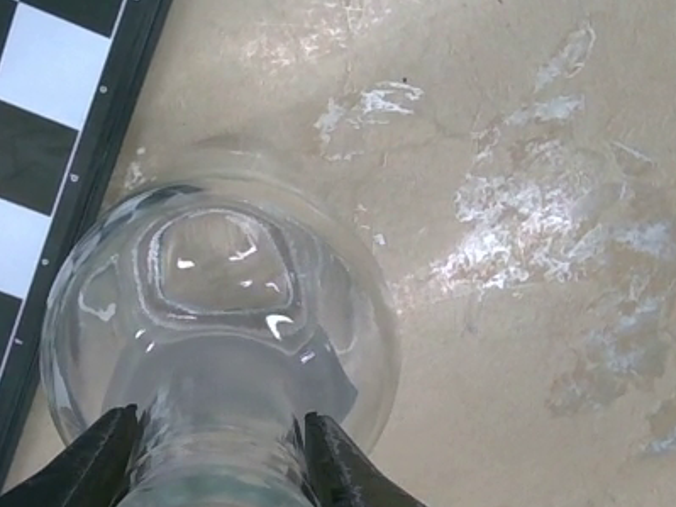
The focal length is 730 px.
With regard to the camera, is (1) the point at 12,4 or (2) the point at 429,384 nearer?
(1) the point at 12,4

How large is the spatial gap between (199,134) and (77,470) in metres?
0.21

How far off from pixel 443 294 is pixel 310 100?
0.10 m

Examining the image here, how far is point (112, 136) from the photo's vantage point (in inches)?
10.85

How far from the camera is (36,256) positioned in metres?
0.28

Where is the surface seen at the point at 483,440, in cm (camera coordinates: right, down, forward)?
(6.8, 8.8, 34.7)

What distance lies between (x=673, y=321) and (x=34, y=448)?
29.5 centimetres

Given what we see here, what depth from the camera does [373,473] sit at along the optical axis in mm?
106

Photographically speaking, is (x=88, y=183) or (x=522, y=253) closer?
(x=88, y=183)

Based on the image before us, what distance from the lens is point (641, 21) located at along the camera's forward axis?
0.32 m

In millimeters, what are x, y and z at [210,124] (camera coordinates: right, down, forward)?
(-53, -53, 299)

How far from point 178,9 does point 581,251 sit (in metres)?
0.20

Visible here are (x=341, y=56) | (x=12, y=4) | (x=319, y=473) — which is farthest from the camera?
(x=341, y=56)

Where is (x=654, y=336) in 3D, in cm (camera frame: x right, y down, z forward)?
(14.5, 3.9, 34.9)

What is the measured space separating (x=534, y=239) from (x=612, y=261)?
3.8 centimetres

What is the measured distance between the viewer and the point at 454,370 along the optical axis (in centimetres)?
33.8

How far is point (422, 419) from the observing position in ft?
1.12

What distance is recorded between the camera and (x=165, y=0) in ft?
0.88

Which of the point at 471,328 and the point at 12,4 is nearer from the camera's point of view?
the point at 12,4

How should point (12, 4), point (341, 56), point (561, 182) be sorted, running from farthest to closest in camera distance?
1. point (561, 182)
2. point (341, 56)
3. point (12, 4)

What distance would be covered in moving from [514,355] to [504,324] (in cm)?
1.6

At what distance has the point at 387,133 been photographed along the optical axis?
0.31 m

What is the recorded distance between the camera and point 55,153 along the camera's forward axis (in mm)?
272
